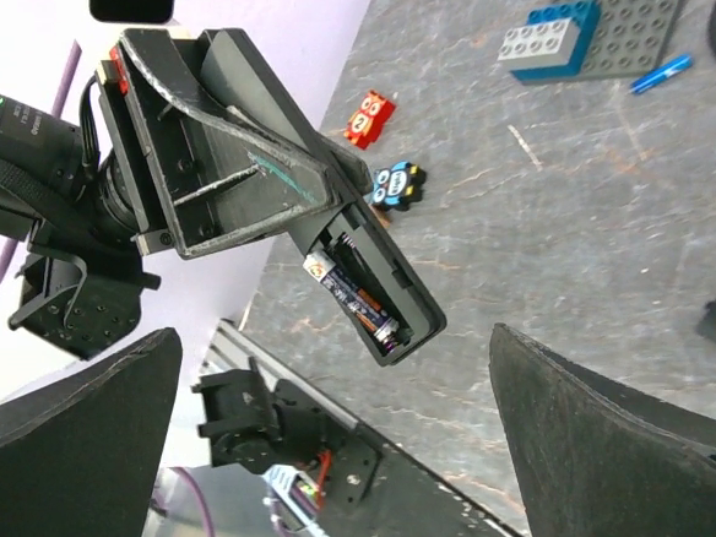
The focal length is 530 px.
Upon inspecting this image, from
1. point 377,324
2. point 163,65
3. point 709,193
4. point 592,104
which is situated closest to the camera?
point 377,324

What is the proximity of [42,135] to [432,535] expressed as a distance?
1.362ft

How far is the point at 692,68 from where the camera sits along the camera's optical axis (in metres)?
0.42

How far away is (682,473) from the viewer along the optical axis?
0.222 feet

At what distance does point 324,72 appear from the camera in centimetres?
82.2

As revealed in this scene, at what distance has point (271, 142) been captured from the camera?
19.9 cm

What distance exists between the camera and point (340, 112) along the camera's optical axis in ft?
2.52

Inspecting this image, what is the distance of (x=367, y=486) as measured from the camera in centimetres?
51.1

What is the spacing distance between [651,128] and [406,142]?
0.911ft

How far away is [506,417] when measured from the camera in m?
0.13

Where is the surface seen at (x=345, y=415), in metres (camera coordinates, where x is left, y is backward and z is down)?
(0.014, -0.571, 0.159)

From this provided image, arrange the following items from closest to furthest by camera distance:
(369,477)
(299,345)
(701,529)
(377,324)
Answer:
(701,529) < (377,324) < (369,477) < (299,345)

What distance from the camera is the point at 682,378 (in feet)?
1.18

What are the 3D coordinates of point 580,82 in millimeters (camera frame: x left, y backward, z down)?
(-202, -490, -169)

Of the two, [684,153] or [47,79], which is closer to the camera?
[684,153]

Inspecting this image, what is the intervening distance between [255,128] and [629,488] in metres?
0.17

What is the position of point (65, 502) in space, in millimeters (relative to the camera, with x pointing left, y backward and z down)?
(48, -84, 38)

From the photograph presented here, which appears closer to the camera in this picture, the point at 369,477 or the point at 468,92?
the point at 369,477

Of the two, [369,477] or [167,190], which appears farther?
[369,477]

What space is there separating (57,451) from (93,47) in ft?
0.70

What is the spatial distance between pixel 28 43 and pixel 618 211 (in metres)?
0.65

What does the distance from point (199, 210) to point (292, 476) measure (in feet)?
1.49

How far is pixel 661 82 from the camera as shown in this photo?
0.43m
